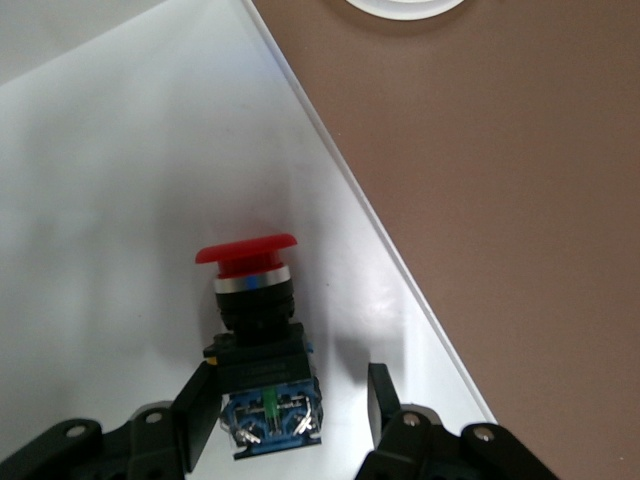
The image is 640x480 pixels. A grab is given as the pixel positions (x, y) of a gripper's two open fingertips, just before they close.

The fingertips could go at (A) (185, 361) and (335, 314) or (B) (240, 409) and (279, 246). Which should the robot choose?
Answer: A

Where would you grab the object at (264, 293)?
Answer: [[187, 344], [332, 319]]

